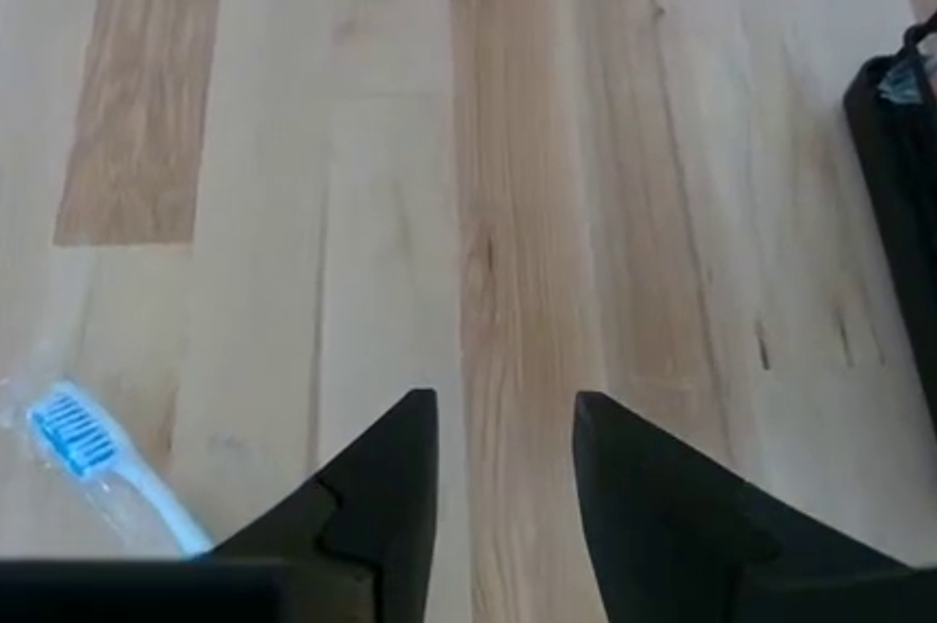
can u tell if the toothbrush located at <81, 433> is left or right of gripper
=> left
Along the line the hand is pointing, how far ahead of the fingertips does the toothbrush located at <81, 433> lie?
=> 2.8 inches
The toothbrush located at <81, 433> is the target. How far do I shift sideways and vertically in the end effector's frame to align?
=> 4.3 inches left; 1.9 inches down
